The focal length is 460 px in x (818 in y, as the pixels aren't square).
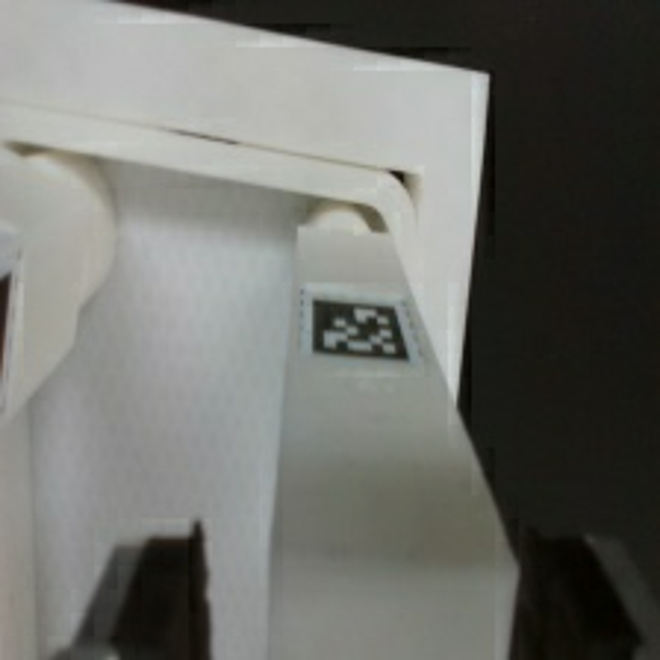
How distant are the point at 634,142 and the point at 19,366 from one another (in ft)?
0.73

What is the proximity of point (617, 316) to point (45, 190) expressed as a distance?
8.72 inches

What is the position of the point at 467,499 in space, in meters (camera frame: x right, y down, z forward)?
(0.019, 0.014, 0.068)

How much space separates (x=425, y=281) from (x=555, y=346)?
0.245ft

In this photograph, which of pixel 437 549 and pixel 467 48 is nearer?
pixel 437 549

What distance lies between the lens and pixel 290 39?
0.15 metres

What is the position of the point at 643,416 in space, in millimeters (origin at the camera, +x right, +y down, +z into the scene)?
(140, 23, 211)

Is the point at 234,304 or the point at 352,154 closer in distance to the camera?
the point at 352,154

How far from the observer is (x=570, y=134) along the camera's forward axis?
7.45 inches

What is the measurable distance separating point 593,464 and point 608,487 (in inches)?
0.42

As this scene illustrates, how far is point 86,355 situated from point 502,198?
0.568 ft

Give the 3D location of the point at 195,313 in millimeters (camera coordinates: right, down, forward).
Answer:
(-56, -3, 189)

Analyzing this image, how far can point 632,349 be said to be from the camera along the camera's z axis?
8.09 inches

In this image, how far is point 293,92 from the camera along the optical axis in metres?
0.15

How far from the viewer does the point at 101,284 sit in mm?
180

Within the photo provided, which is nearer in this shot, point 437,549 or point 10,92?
point 437,549

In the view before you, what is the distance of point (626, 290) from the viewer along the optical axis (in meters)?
0.20

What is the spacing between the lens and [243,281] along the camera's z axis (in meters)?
0.19

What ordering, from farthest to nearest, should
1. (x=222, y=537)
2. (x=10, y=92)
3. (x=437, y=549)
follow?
(x=222, y=537)
(x=10, y=92)
(x=437, y=549)

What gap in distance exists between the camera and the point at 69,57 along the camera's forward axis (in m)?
0.15

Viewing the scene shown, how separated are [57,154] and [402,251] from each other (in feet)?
0.39

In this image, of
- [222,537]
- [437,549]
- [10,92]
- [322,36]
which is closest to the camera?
[437,549]

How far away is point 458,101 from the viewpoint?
0.16 m
